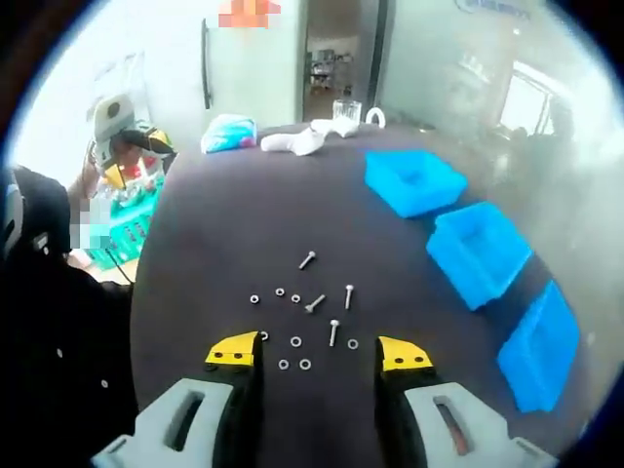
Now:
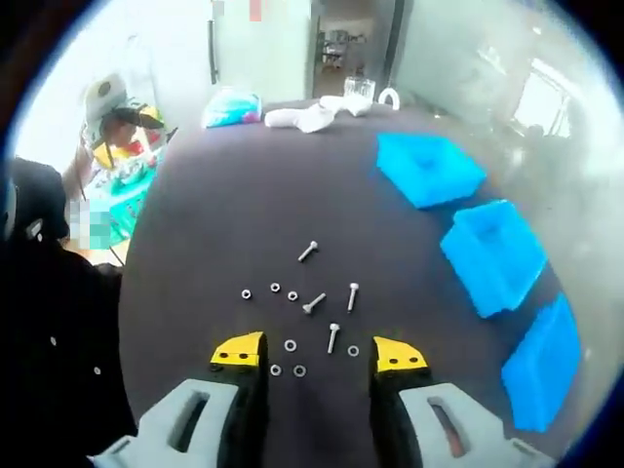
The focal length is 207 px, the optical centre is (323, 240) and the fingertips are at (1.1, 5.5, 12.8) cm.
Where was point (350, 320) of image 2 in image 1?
[349, 317]
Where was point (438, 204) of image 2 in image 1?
[423, 212]
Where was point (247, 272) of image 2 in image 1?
[251, 280]
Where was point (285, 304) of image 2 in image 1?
[289, 306]
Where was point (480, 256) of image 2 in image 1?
[464, 255]
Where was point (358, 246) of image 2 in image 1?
[351, 253]
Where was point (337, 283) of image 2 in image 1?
[336, 286]
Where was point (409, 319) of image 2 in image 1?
[402, 315]
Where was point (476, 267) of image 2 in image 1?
[459, 264]
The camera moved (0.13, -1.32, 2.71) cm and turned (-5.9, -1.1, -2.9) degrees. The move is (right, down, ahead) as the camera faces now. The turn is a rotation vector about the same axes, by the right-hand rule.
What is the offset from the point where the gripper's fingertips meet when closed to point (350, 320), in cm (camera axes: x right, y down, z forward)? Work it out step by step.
Match in image 1: (349, 317)
Lens distortion: small
Without the rotation = (349, 317) rotated by (5.9, 1.1, 2.9) degrees = (349, 295)
Disparity in y = 295 - 320 = -25 px
Pixels from centre = 295 - 240 = 55 px
Depth = (focal length × move down - pixels from centre × move ahead) / disparity = (207 × (-1.32) - 55 × 2.71) / (-25) = (-273.24 - 149.05) / (-25) = -422.29 / (-25) = 16.9 cm
Right of the camera ≈ 2.4 cm
Down from the camera ≈ 7.0 cm
From the fingertips = (right, down, depth) - fingertips = (2.4, 7.0, 16.9) - (1.1, 5.5, 12.8) = (1.3, 1.5, 4.1) cm
Between the fingers? no
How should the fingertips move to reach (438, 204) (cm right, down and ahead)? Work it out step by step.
Match in image 1: (423, 212)
Lens distortion: too large to triangulate
Depth ≈ 26.5 cm
Right of the camera ≈ 16.7 cm
Down from the camera ≈ -5.2 cm
From the fingertips = (right, down, depth) - fingertips = (16.7, -5.2, 26.5) - (1.1, 5.5, 12.8) = (15.6, -10.7, 13.7) cm
Between the fingers? no
